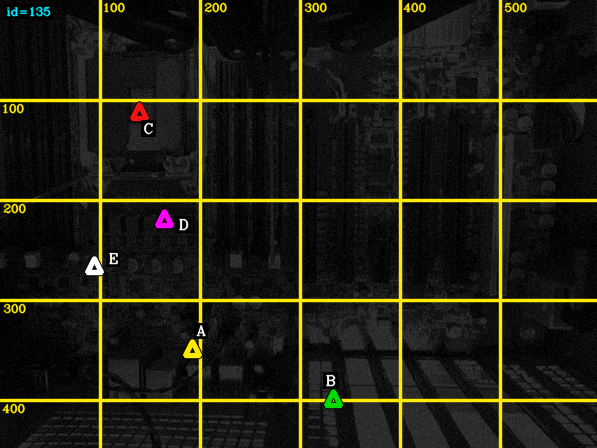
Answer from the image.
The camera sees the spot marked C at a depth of 21.0 cm.
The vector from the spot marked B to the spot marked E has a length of 15.7 cm.
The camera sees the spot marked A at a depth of 21.9 cm.
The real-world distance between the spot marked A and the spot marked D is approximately 7.9 cm.
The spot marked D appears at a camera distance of 21.0 cm.
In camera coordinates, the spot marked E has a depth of 21.8 cm.
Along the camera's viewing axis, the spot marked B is 16.6 cm out.
